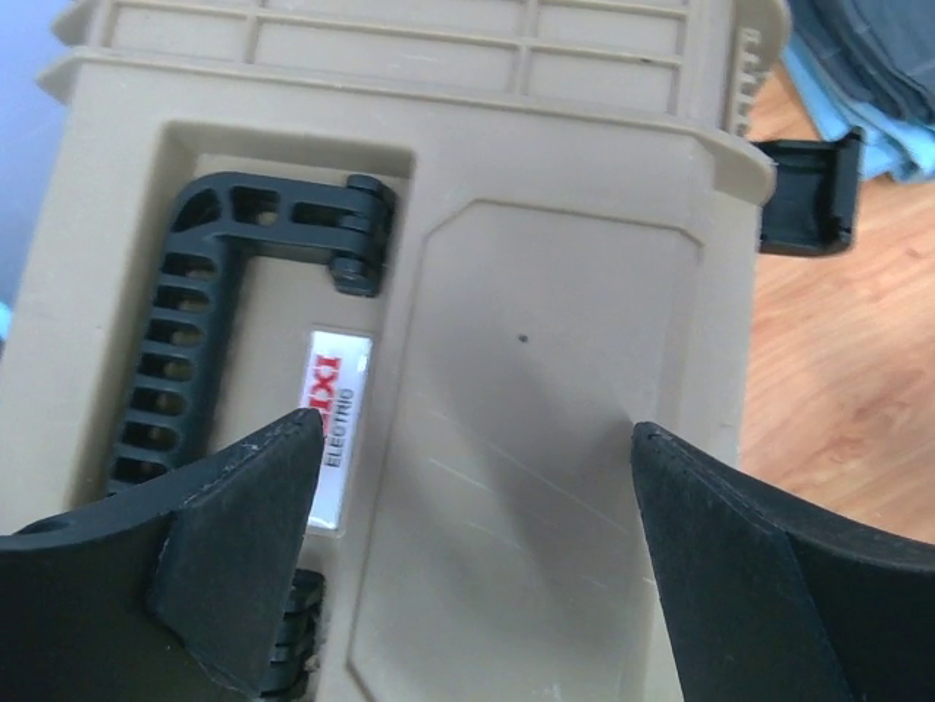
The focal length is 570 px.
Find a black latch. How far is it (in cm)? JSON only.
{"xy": [810, 212], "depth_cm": 24.1}
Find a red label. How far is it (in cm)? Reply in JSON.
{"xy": [323, 394], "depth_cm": 17.6}
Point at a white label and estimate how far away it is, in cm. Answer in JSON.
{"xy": [339, 357], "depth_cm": 17.7}
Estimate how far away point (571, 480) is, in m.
0.15
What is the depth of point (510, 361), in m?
0.16
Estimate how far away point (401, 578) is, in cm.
15.1
